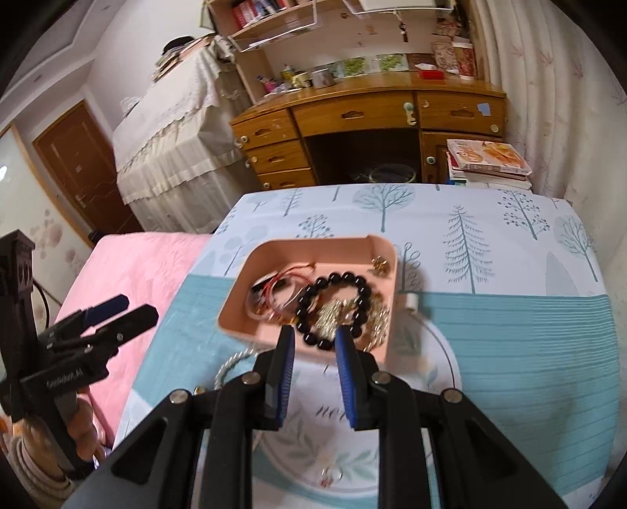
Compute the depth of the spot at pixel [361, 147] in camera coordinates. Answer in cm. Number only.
116.4
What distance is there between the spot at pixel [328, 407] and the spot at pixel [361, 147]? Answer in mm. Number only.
1273
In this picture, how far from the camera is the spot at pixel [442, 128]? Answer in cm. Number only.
66.5
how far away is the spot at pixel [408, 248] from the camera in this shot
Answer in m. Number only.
0.276
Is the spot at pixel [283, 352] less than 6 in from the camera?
Yes.
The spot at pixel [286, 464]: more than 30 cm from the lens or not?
No.
